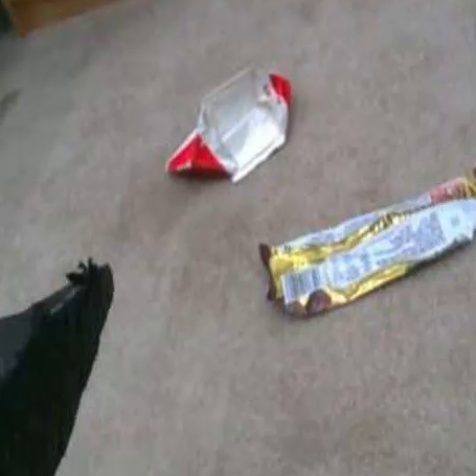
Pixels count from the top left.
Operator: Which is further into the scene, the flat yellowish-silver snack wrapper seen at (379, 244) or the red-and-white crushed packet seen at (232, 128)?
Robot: The red-and-white crushed packet sits farther back.
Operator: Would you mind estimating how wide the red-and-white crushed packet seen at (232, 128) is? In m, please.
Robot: That'd be about 0.089 metres.
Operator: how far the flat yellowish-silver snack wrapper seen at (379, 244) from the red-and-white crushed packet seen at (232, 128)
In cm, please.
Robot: Straight line: 21.6 centimetres.
